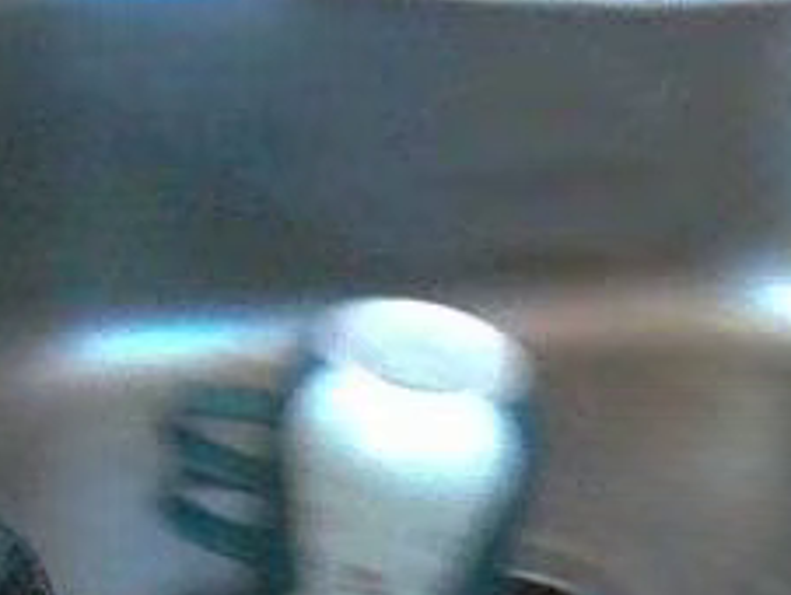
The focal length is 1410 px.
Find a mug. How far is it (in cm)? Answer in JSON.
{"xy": [362, 484], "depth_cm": 37.4}
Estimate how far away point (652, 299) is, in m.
0.545
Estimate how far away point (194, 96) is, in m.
0.444
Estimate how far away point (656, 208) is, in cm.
52.2
